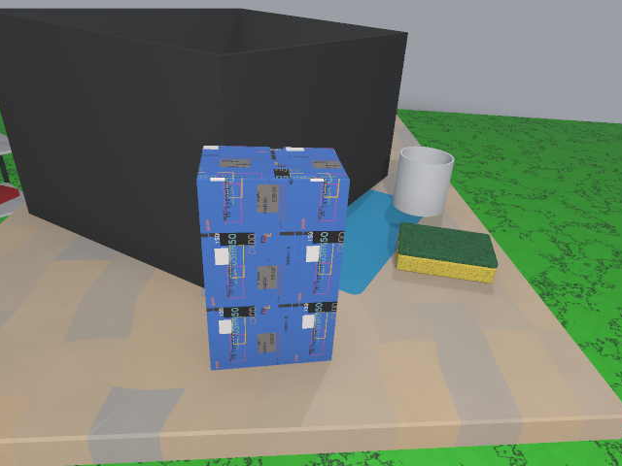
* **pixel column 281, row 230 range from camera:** 12.1 inches.
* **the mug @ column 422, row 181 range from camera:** 23.4 inches.
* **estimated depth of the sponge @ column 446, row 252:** 19.1 inches.
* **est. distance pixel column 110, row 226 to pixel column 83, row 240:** 2.0 inches.
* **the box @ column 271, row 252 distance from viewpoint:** 12.4 inches.
